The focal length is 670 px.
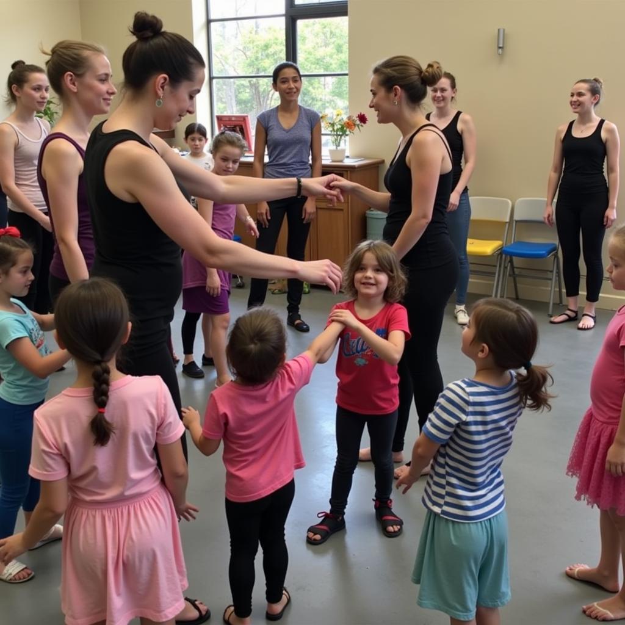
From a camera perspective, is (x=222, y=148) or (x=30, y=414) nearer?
(x=30, y=414)

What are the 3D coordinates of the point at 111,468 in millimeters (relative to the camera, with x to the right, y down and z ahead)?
(-436, 339, 1466)

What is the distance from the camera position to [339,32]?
593cm

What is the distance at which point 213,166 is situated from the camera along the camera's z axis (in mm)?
3506

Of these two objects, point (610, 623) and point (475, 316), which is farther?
point (610, 623)

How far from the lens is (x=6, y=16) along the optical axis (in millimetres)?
6207

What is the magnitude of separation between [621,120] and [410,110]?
9.50 feet

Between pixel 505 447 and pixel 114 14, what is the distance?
6641 millimetres

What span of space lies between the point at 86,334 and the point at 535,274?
440cm

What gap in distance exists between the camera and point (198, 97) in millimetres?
6664

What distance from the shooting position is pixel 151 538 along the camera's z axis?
150 centimetres

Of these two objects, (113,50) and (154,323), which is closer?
(154,323)

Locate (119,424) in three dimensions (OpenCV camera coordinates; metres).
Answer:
(-0.41, 0.24, 1.43)

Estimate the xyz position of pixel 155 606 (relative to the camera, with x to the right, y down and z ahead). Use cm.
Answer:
(-36, 67, 154)

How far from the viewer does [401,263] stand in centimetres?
246

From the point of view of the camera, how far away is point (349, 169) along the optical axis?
533cm

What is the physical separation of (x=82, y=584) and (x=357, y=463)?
124 cm

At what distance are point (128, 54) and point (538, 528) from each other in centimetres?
199

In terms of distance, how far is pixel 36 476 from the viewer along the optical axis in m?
1.40

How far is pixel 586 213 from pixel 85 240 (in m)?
3.36

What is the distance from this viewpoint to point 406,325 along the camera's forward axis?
210cm

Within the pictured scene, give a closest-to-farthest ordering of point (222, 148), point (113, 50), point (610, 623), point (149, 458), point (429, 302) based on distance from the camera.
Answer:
point (149, 458)
point (610, 623)
point (429, 302)
point (222, 148)
point (113, 50)

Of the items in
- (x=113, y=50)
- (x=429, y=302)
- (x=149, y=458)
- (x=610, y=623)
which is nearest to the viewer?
(x=149, y=458)
